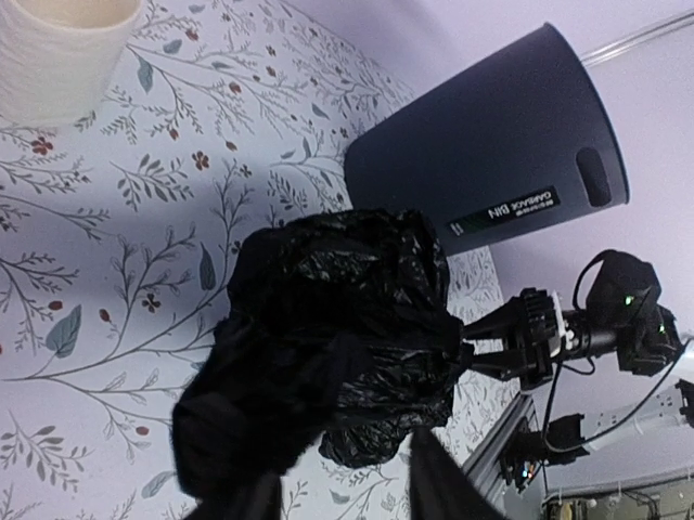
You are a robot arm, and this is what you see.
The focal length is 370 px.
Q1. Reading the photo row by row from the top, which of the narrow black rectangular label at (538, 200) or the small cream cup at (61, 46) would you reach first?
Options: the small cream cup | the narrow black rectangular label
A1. the small cream cup

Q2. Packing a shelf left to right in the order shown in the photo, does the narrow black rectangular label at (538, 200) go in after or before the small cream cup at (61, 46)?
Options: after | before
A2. after

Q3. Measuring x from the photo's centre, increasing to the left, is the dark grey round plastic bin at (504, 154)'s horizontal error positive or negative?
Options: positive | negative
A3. negative

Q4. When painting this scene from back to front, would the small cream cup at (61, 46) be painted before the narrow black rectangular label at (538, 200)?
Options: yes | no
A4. no

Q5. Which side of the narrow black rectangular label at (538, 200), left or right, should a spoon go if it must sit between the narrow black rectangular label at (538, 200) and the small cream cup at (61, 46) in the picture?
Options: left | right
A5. left

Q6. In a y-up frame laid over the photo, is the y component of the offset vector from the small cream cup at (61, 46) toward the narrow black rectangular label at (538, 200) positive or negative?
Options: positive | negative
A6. negative

